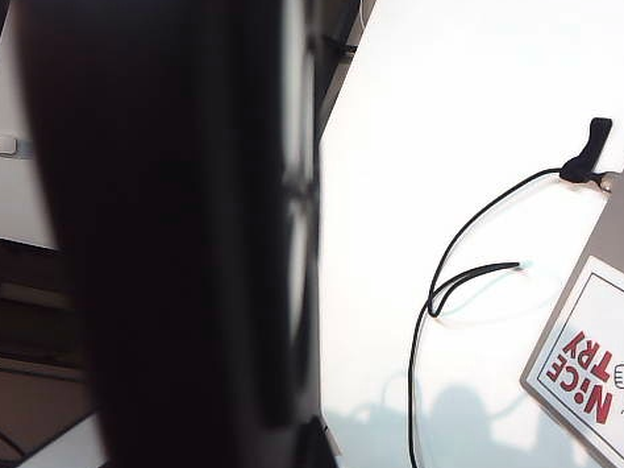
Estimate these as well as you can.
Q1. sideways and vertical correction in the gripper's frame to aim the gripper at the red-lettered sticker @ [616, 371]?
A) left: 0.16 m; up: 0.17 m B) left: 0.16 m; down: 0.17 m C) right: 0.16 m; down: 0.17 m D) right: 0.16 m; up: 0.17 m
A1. C

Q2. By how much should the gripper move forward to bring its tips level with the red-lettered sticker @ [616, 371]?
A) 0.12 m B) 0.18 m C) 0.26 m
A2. B

